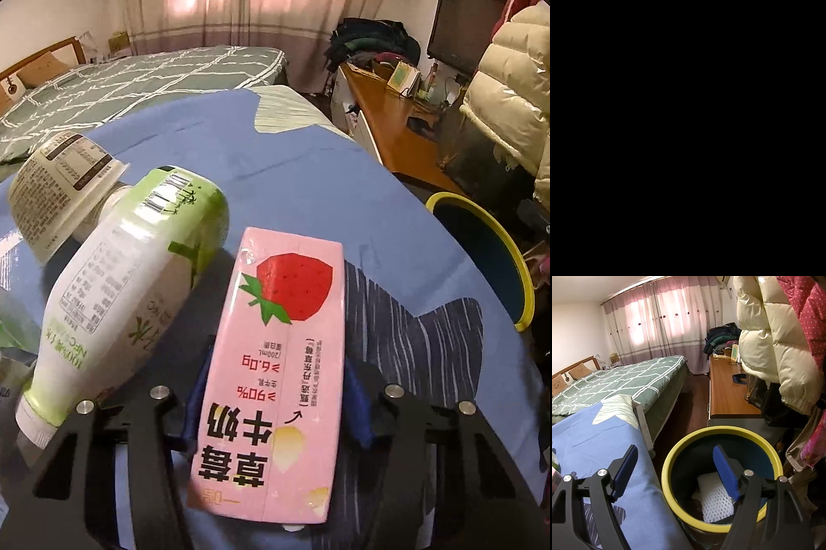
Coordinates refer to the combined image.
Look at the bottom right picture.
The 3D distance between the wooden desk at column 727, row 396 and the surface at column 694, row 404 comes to 51 inches.
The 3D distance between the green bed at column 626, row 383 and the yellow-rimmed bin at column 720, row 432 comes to 45 inches.
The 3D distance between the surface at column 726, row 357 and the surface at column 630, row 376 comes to 49 inches.
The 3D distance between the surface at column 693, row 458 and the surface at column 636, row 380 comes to 43 inches.
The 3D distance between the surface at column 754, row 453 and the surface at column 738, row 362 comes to 51 inches.
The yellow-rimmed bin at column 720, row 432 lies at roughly 12 inches from the camera.
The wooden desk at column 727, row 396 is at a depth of 28 inches.
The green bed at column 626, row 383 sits 46 inches from the camera.
